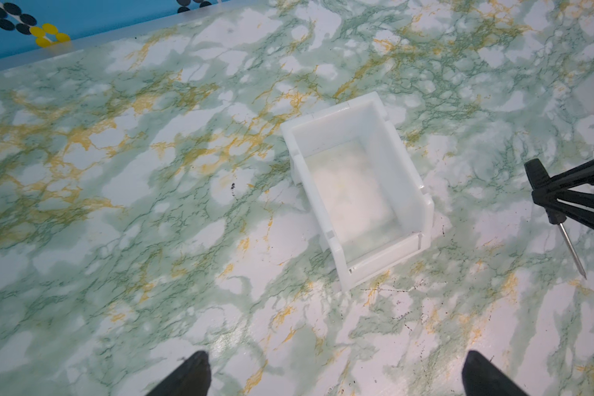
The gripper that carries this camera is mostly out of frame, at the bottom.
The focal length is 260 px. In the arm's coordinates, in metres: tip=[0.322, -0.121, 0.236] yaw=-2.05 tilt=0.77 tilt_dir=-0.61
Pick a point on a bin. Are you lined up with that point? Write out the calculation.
Bin: at (397, 157)
Where the gripper would land, going straight down: (305, 320)
Offset right in the image ≈ 0.093 m
Offset up in the image ≈ 0.163 m
Image right, in the arm's axes = (cos(yaw), sin(yaw)) = (cos(-2.05), sin(-2.05)) = (-0.461, -0.887)
Image up, in the arm's axes = (-sin(yaw), cos(yaw)) = (0.887, -0.461)
Move = offset right · image right + offset up · image up = 0.093 · (-0.461, -0.887) + 0.163 · (0.887, -0.461) = (0.102, -0.158) m
New position = tip + move = (0.322, -0.121) + (0.102, -0.158) = (0.424, -0.279) m
Length of the move = √(0.102² + (-0.158)²) = 0.188 m
Lined up (within 0.02 m)? 0.188 ≥ 0.02, so no
